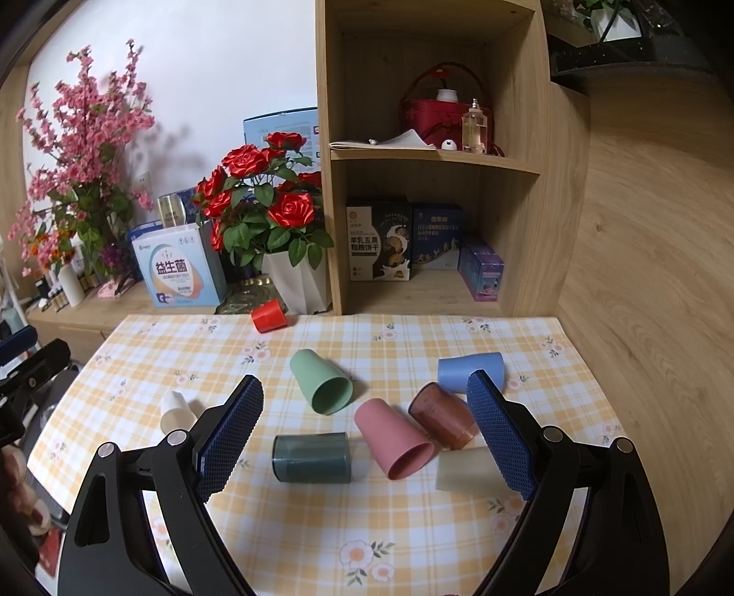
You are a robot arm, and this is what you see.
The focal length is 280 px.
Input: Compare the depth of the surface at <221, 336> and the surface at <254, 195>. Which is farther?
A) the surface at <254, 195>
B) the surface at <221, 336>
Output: B
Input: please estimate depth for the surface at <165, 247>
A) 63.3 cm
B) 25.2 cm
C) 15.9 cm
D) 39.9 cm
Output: A
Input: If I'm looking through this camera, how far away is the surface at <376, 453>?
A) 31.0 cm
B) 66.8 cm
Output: A
